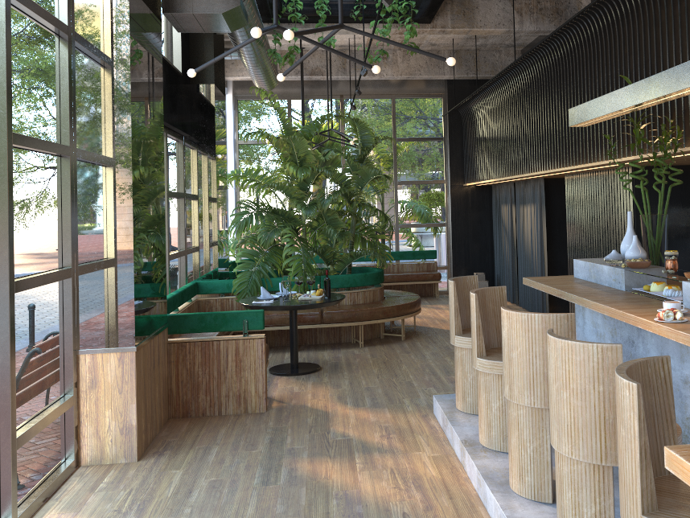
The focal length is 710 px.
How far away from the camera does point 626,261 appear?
15.8 ft

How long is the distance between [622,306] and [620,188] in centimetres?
364

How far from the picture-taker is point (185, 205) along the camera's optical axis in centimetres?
903

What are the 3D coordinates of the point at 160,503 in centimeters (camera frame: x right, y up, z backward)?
(-105, -141, -444)

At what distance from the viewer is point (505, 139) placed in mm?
10079

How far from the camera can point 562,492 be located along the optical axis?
305 cm

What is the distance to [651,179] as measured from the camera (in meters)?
7.08

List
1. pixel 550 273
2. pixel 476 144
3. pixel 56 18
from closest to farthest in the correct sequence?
1. pixel 56 18
2. pixel 550 273
3. pixel 476 144

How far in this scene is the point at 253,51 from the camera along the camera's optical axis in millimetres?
8154

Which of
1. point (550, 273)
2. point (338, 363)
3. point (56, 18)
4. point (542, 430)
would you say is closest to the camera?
point (542, 430)

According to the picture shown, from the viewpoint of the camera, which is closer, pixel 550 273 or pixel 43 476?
pixel 43 476

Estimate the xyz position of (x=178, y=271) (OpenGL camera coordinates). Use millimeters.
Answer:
(-1989, -135, -8921)

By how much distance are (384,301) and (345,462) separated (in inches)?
175

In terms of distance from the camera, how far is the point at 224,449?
533 centimetres

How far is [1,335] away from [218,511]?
153 cm

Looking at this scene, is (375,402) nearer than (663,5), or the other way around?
(663,5)

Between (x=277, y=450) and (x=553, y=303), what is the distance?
611 centimetres

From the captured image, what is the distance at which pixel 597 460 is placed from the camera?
9.35 ft

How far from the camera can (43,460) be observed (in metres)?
4.71

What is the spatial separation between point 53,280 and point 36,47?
57.1 inches

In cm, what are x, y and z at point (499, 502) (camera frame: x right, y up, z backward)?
(80, -125, -376)

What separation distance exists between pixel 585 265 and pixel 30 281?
3.92m
